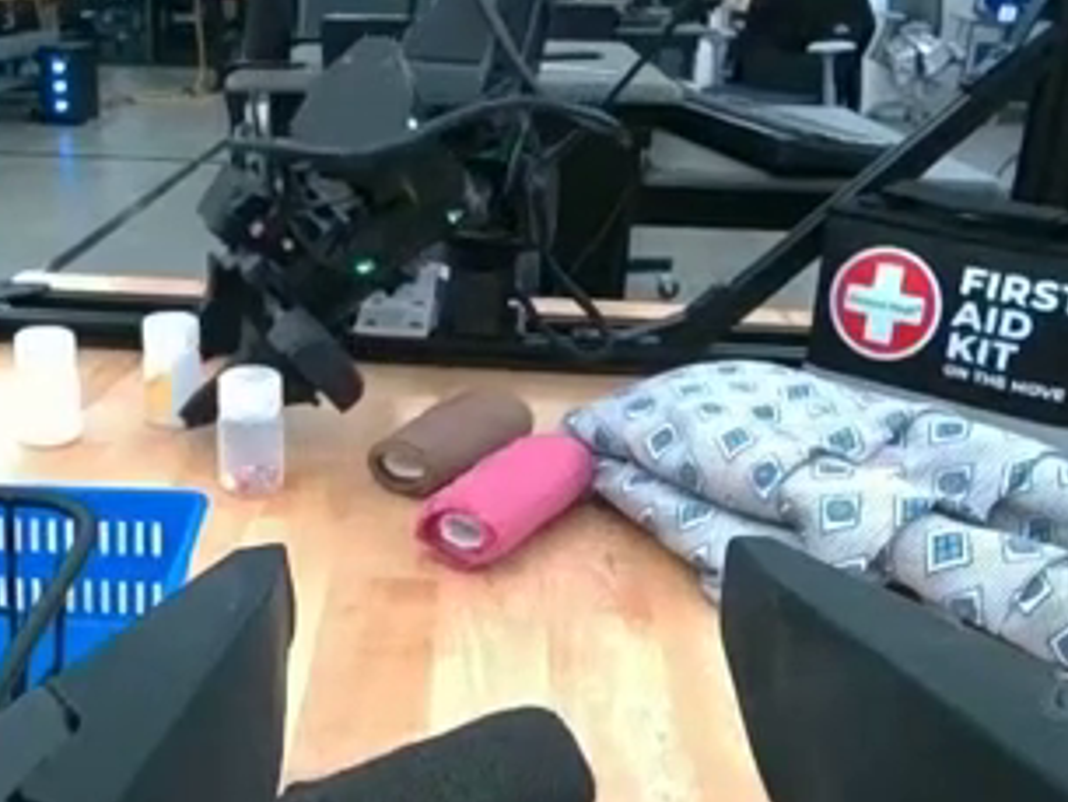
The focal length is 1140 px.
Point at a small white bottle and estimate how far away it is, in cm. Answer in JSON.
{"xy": [250, 397], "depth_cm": 56.1}
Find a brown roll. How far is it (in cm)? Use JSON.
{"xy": [477, 418], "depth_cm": 60.4}
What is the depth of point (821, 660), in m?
0.086
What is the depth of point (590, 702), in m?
0.420
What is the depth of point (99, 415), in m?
0.663
